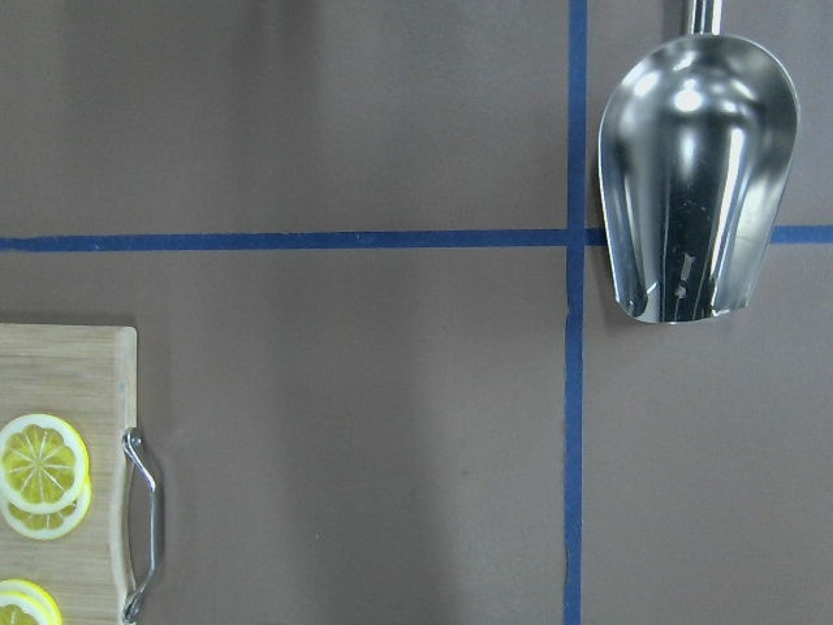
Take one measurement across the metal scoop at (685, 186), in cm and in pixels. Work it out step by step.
Real span ~ 15.3 cm
Edge pixels: (657, 322), (719, 32)
Span in the image = sqrt((719 - 657)**2 + (322 - 32)**2) = 297 px
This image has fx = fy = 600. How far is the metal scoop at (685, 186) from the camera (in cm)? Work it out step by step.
Depth = focal length * real span / span in the image = 600 * 15.3 / 297 = 30.9 cm
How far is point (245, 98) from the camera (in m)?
0.362
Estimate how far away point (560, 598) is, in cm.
35.6
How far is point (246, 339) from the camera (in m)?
0.366
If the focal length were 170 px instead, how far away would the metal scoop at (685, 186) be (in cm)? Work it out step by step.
Depth = focal length * real span / span in the image = 170 * 15.3 / 297 = 8.8 cm
